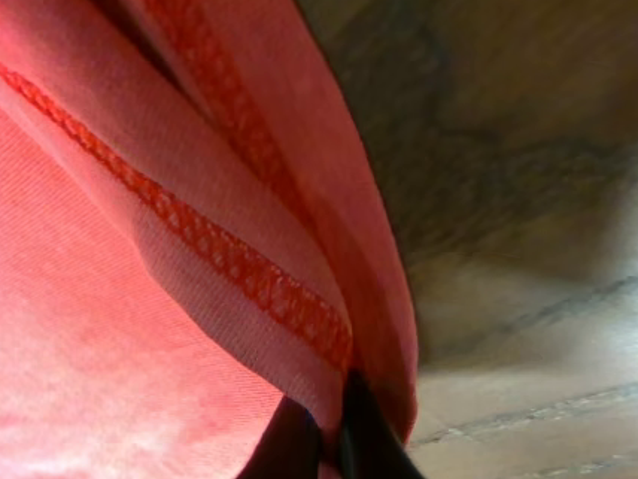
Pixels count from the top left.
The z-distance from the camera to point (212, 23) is 0.07 meters.
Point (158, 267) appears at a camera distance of 0.09 meters.
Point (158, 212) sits 0.08 meters from the camera.
